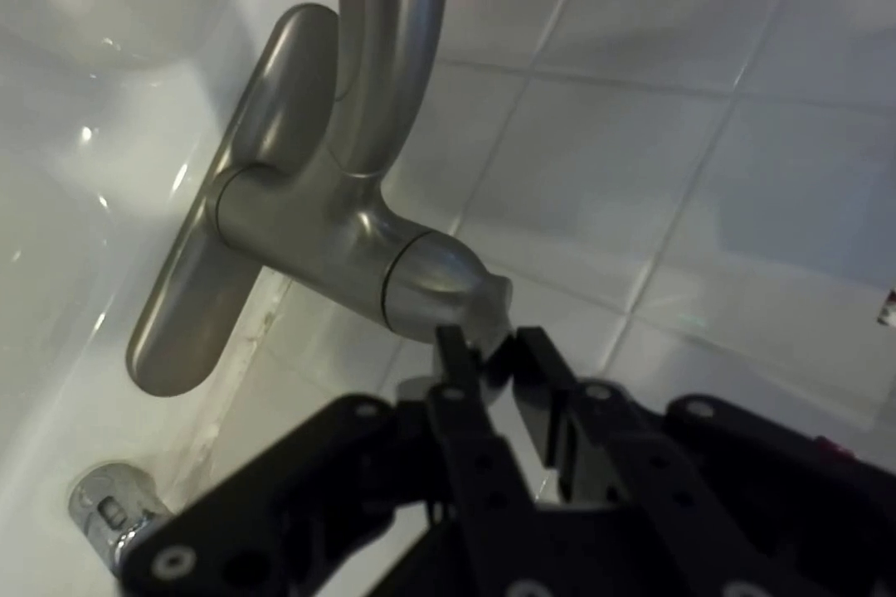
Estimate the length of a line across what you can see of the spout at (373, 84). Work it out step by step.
True size: about 3.0 cm
Edges: (337, 81), (424, 90)
Size in the image = sqrt((424 - 337)^2 + (90 - 81)^2) = 87 px
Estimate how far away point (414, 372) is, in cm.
34.4
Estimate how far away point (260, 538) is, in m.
0.087
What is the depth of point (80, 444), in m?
0.362
